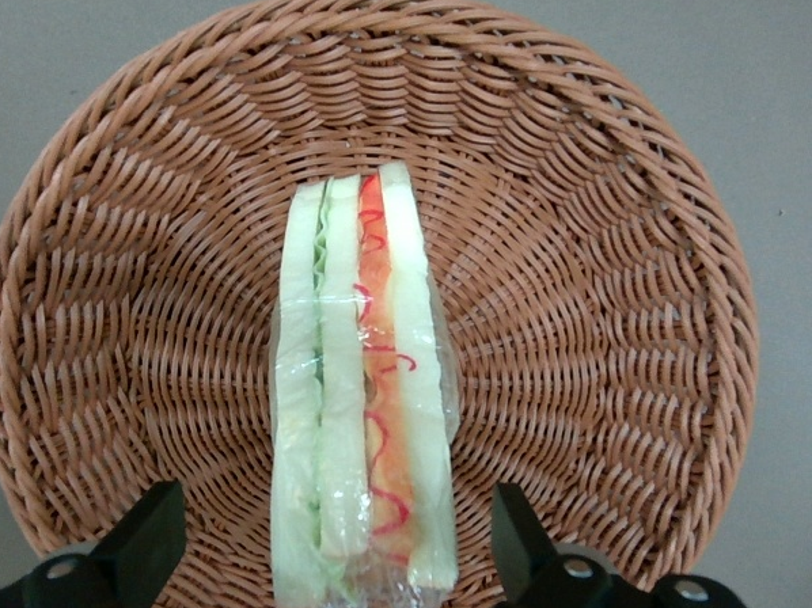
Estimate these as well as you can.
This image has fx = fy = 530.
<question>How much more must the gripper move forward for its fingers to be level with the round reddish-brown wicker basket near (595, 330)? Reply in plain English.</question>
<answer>Roughly 8.0 cm.</answer>
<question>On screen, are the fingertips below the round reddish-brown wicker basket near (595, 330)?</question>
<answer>Yes.</answer>
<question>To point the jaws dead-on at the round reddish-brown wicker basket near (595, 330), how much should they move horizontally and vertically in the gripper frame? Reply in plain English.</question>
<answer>Approximately 10.9 cm right and 3.6 cm up.</answer>
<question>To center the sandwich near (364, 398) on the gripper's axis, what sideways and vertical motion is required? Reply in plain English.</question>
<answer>Correction is 0.7 cm right and 3.3 cm up.</answer>
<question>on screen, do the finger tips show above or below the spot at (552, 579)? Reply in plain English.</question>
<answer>The finger tips appear above the spot at (552, 579) in the image.</answer>
